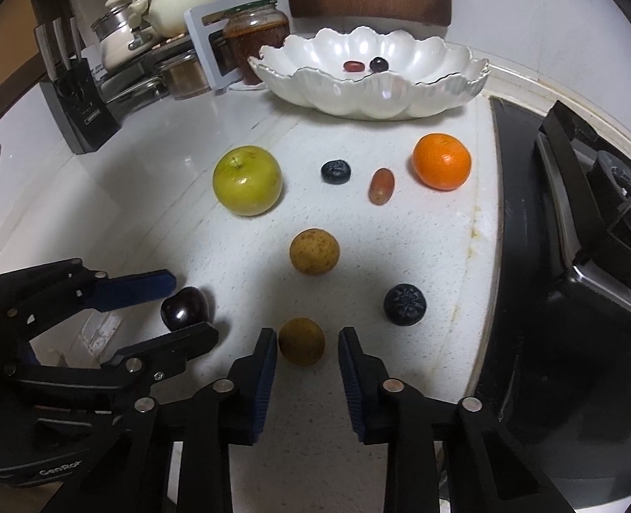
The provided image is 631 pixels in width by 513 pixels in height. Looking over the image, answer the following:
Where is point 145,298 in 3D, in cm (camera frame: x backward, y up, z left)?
(-13.5, -2.5, 10.1)

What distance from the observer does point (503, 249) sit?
14.4cm

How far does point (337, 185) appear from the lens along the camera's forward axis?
0.651 feet

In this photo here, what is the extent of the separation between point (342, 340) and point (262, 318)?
0.06 meters

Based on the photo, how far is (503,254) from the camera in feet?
0.47

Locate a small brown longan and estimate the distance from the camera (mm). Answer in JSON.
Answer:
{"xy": [301, 341], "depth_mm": 115}

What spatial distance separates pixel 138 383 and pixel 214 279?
9.4 centimetres

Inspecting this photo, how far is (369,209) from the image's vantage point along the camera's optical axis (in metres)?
0.18

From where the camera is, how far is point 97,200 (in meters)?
0.26

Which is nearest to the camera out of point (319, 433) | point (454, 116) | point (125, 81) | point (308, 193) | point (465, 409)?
point (465, 409)

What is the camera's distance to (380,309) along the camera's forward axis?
140 millimetres

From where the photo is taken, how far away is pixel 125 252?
0.639ft

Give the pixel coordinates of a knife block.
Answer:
(77, 107)

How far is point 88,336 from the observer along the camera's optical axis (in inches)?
5.92

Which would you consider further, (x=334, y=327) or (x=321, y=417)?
(x=334, y=327)

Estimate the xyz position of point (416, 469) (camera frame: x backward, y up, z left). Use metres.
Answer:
(-0.044, -0.049, -0.024)

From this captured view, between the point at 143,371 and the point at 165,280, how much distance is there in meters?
0.07

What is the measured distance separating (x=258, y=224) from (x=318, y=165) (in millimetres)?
74

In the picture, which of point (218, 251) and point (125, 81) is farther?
point (125, 81)
